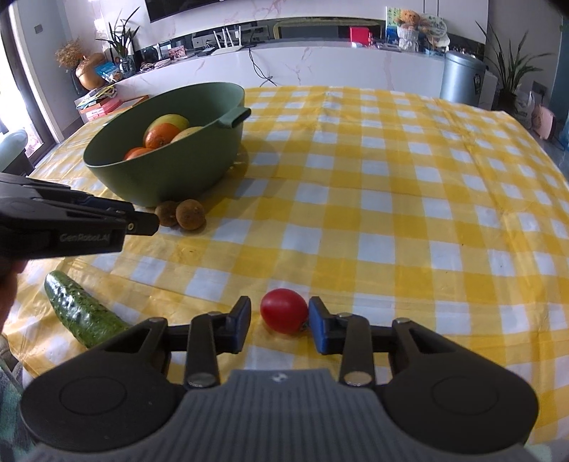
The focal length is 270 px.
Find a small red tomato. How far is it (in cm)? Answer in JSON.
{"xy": [283, 308], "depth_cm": 14.1}
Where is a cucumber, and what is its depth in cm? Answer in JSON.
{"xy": [85, 318], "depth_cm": 14.8}
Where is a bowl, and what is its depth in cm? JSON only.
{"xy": [178, 170], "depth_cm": 21.7}
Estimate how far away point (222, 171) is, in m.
0.265
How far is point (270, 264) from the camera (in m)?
0.206
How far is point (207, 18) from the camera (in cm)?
135.6
